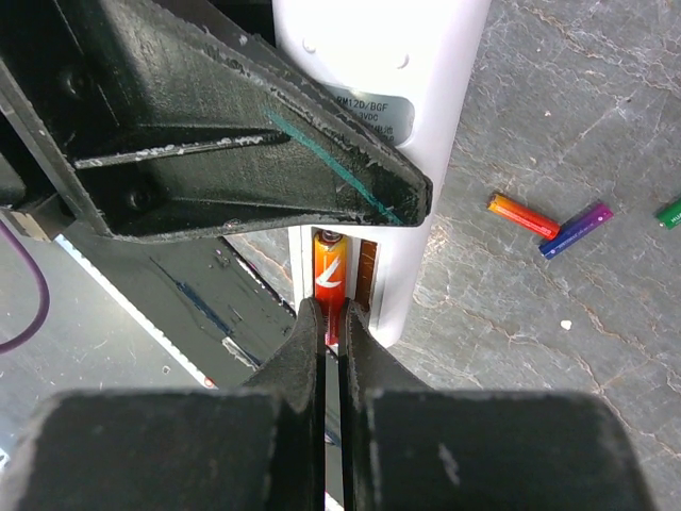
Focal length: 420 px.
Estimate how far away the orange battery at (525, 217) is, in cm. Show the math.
True span: about 4.4 cm
Opposite edges: (491, 200), (557, 233)
Apparent span = sqrt((557 - 491)^2 + (233 - 200)^2) = 74 px
Distance = focal length * true span / apparent span = 420 * 4.4 / 74 = 25.0 cm
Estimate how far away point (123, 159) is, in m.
0.094
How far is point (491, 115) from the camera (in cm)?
24.0
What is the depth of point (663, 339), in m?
0.261
